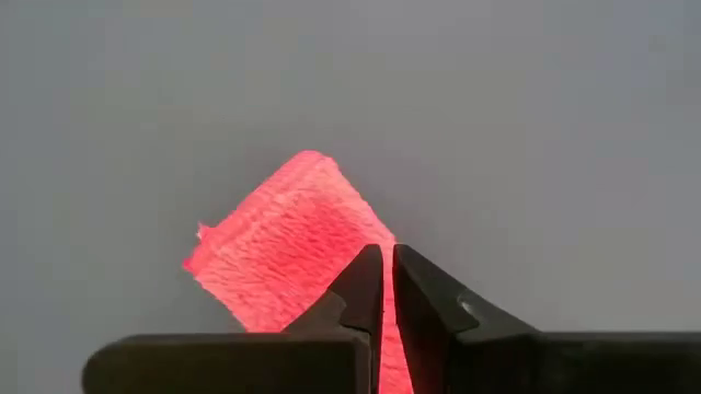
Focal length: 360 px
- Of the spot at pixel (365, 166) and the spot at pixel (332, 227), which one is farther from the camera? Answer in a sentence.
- Comparing the spot at pixel (365, 166) and the spot at pixel (332, 227), the more distant object is the spot at pixel (365, 166).
